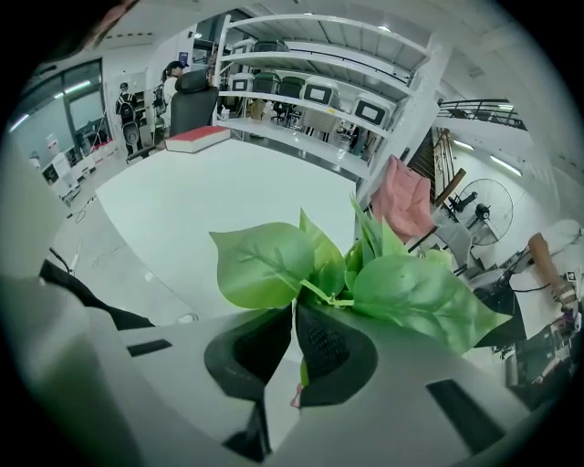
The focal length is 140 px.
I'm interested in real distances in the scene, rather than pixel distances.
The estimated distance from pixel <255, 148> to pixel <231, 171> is 9.4 in.
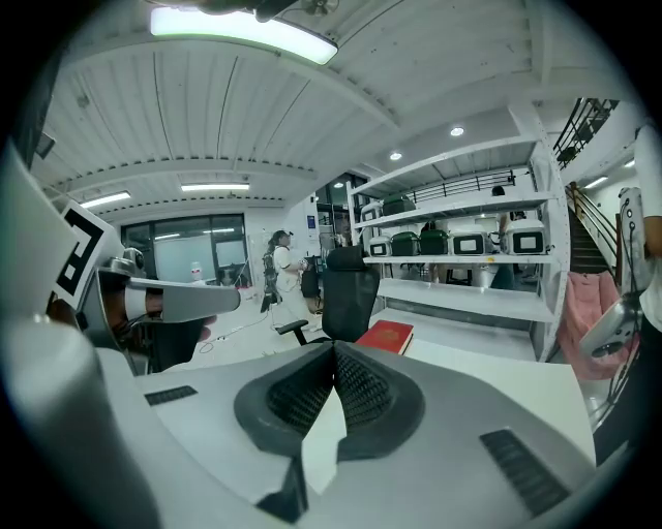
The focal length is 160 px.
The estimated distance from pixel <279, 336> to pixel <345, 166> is 119.2 in.
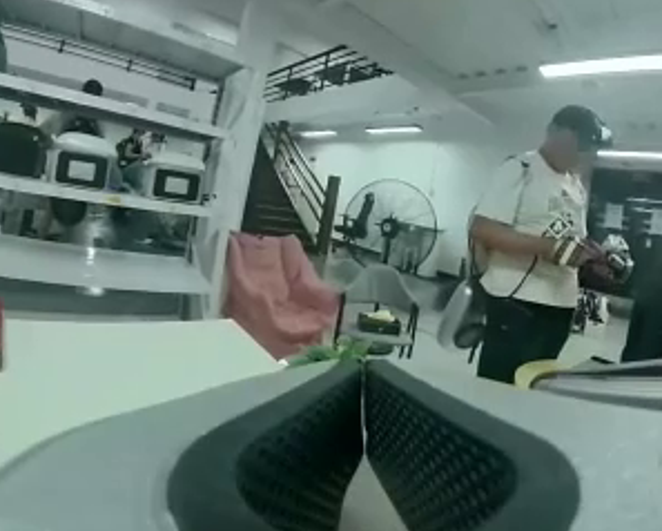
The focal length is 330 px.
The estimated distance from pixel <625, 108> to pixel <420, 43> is 108.6 in.
